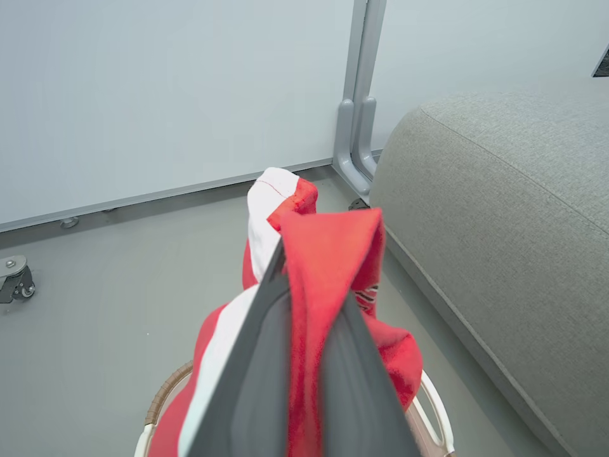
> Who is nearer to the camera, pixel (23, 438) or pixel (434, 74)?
pixel (23, 438)
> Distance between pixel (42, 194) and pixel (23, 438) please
42.8cm
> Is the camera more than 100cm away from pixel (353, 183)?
no
